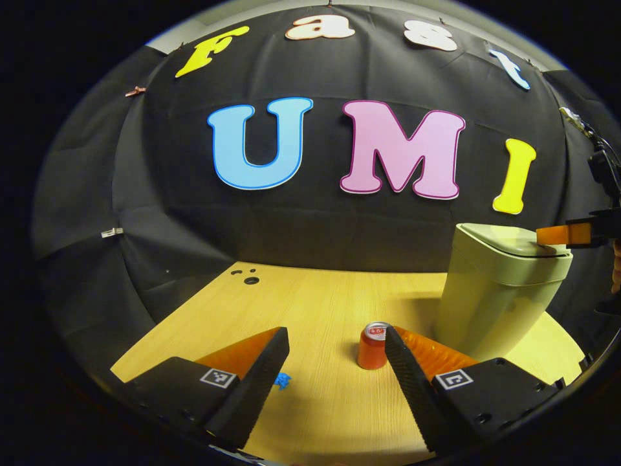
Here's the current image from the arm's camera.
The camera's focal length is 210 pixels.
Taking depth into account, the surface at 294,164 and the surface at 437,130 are 17.0 in apart.
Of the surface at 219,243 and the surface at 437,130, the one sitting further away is the surface at 219,243.
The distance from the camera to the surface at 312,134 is 20.5 in.
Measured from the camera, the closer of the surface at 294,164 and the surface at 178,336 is the surface at 178,336.
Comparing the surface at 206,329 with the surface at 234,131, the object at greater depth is the surface at 234,131.
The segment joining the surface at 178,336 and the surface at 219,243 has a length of 17.2 in.
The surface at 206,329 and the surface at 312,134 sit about 25.4 in from each other.
